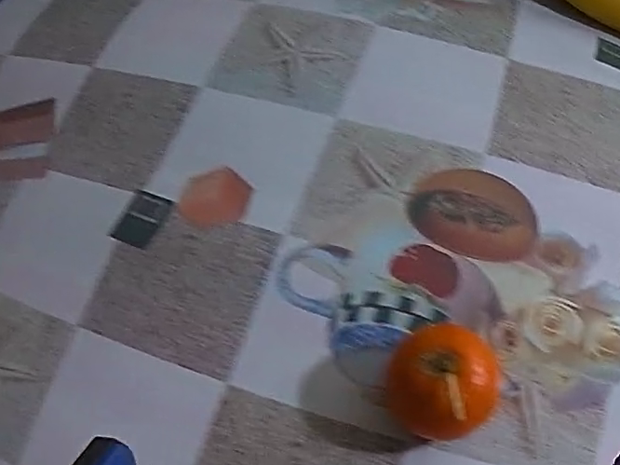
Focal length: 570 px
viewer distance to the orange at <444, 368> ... 16.5 cm
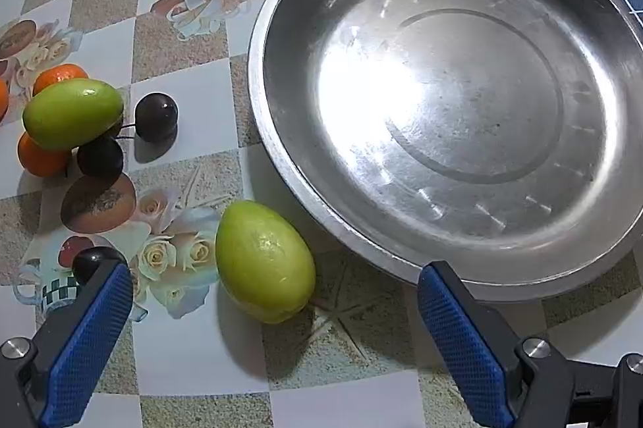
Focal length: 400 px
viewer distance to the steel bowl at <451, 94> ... 20.1 cm
